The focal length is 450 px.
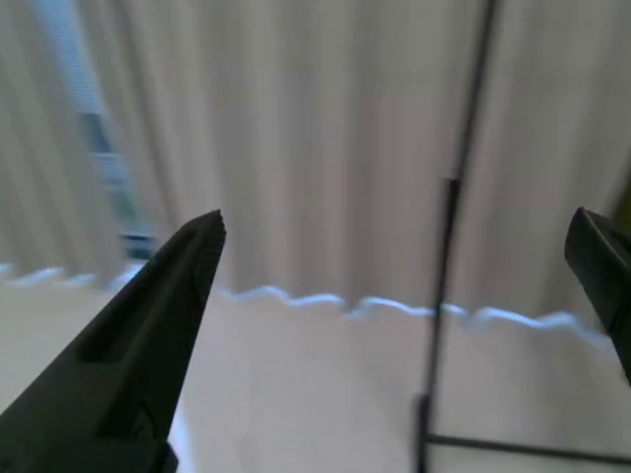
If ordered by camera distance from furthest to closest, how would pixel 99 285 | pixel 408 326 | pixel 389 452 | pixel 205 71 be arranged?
pixel 99 285 > pixel 408 326 > pixel 205 71 > pixel 389 452

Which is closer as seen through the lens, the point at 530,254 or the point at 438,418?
the point at 438,418

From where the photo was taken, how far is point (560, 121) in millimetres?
1156

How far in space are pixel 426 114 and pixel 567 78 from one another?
14.68 inches

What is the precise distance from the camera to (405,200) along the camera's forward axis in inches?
54.41

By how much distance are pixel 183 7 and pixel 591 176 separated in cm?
121.0

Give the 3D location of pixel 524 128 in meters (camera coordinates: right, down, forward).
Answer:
(0.580, -0.299, 1.189)

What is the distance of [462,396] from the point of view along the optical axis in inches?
48.83

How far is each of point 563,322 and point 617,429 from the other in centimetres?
41.2

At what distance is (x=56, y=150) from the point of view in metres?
1.48

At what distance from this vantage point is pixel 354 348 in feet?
4.64

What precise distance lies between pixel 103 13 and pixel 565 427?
1687mm

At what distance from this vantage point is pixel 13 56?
1.36 metres

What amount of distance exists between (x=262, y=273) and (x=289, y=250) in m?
0.17

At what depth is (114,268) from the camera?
5.750ft

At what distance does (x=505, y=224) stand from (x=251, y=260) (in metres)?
0.87

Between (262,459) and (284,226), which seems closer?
(262,459)

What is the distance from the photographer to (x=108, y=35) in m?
1.32

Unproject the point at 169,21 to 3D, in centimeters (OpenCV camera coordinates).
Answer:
(-38.8, -58.2, 125.2)

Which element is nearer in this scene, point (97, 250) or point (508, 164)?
point (508, 164)

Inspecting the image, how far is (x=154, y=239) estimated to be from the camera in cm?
171.4

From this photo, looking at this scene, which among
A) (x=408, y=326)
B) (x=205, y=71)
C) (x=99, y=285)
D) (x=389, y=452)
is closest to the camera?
(x=389, y=452)

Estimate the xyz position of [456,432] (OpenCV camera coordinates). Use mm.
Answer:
(372, 512, 1141)
